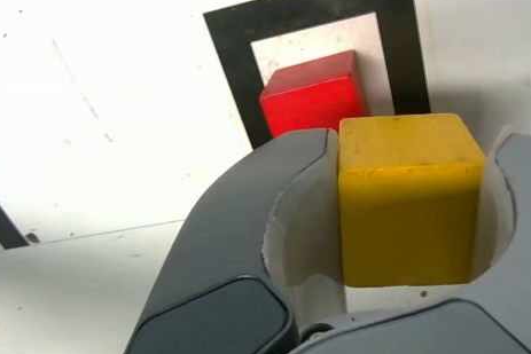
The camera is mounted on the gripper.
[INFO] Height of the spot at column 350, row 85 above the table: 1.6 inches.
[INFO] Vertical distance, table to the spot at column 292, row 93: 1.6 inches.
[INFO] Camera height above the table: 8.6 inches.
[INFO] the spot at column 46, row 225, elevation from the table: 0.0 inches.
